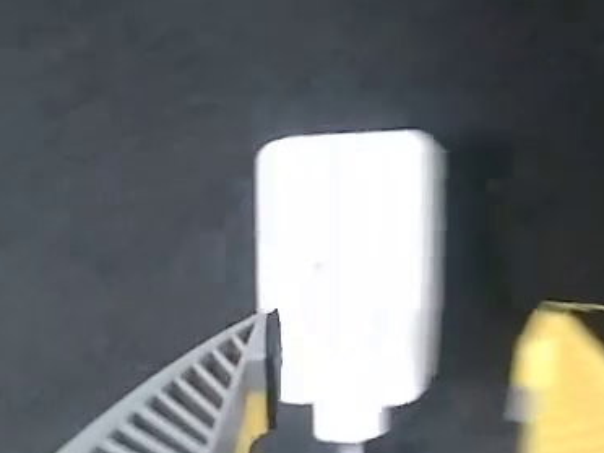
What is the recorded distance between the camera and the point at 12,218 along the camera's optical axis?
189 millimetres

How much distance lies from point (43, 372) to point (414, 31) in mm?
120

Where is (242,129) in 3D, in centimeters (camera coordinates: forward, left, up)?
(16.8, 1.4, 2.2)

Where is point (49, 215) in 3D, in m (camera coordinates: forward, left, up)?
(0.185, 0.063, 0.003)

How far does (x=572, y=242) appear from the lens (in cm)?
14.5

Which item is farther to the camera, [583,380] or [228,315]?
[228,315]

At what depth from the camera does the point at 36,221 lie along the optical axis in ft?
0.611

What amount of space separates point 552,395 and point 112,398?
0.366 ft

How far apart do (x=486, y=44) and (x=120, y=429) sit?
0.104 metres

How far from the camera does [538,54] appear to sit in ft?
0.485

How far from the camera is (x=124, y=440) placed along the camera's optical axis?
0.314 ft

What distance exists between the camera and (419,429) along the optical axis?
6.05 inches

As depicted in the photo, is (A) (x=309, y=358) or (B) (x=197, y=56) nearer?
(A) (x=309, y=358)

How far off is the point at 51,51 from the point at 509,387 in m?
0.135

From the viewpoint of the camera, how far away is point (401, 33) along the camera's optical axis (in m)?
0.157

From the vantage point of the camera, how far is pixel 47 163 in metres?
0.186

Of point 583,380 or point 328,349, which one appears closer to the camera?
point 583,380

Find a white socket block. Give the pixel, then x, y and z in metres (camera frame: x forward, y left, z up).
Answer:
[349, 255], at (0.134, -0.009, -0.005)
